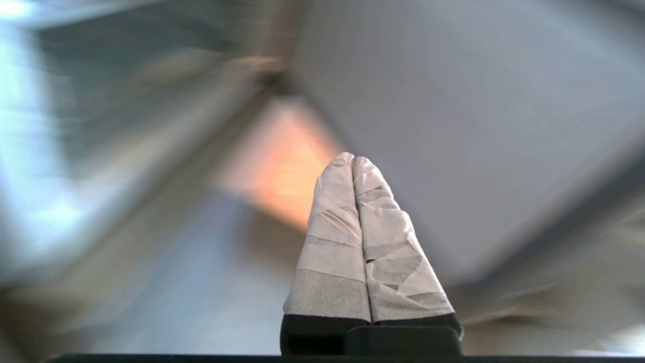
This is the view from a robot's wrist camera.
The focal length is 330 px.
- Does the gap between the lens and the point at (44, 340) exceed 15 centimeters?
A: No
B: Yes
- B
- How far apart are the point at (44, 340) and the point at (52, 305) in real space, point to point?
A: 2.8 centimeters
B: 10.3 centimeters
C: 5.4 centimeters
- A
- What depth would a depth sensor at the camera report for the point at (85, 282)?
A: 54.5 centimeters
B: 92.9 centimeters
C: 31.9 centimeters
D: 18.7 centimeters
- C
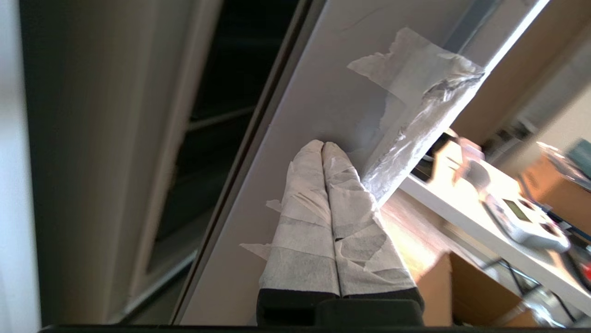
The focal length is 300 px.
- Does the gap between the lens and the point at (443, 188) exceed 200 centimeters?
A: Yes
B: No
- B
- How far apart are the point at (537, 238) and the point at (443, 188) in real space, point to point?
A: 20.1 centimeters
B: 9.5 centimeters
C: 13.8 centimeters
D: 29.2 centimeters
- A
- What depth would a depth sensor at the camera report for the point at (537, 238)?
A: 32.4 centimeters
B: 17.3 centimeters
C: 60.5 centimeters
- C
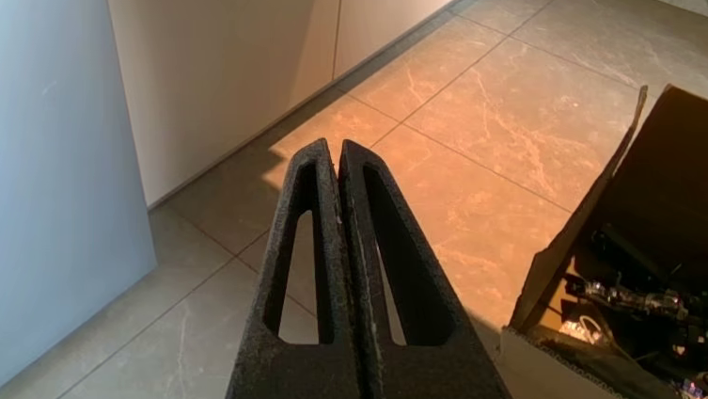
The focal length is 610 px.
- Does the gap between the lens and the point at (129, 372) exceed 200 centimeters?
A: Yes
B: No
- B
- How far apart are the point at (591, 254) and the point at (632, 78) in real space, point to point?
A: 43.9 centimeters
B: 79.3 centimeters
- B
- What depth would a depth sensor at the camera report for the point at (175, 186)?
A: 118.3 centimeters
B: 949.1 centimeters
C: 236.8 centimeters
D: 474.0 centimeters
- A
